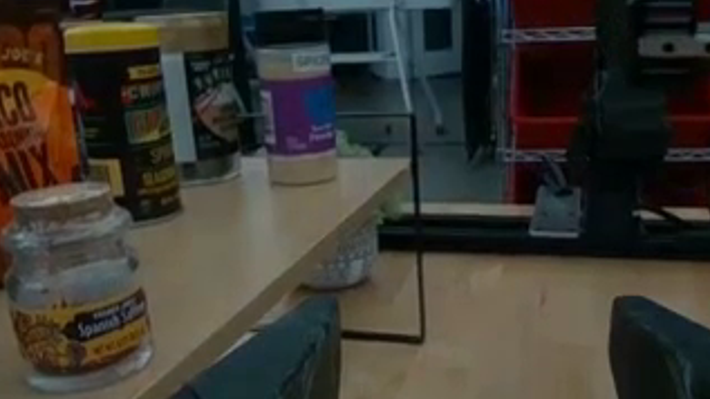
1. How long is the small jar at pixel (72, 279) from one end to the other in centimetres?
~6.2 centimetres
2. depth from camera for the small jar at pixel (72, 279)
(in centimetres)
~21.4 centimetres
